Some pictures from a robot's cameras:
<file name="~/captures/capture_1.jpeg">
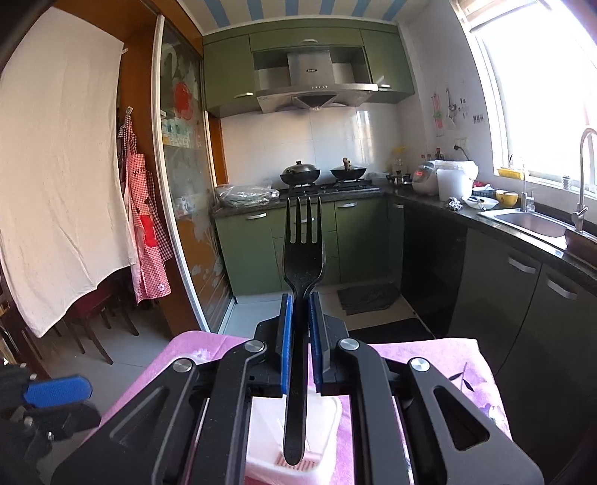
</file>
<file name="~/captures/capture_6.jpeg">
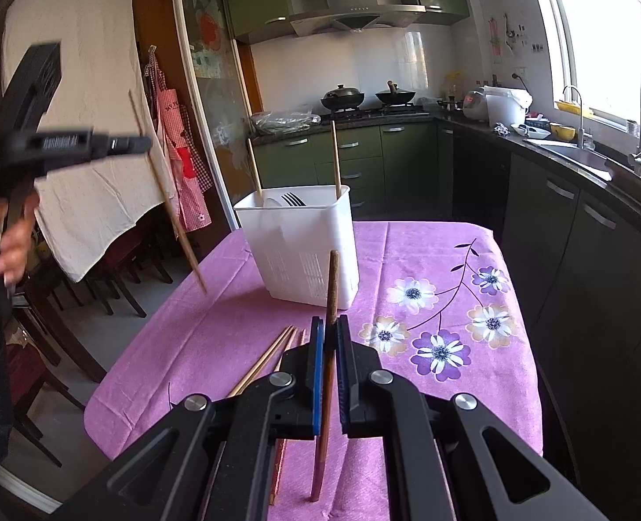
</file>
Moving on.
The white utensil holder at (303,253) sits 0.33 m from the camera.
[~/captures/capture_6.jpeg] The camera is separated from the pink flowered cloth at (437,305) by 0.34 m.
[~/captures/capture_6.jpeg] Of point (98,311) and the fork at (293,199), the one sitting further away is point (98,311).
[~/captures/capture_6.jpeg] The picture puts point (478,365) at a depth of 0.25 m.
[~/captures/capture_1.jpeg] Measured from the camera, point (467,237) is 0.75 m away.
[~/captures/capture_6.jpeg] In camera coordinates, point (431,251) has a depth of 0.44 m.
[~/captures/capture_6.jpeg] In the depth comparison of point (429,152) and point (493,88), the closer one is point (493,88).
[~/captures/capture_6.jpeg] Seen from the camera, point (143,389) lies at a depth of 0.30 m.
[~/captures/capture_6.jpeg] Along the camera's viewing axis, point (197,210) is 1.29 m out.
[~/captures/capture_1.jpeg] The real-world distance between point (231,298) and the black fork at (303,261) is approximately 1.87 m.
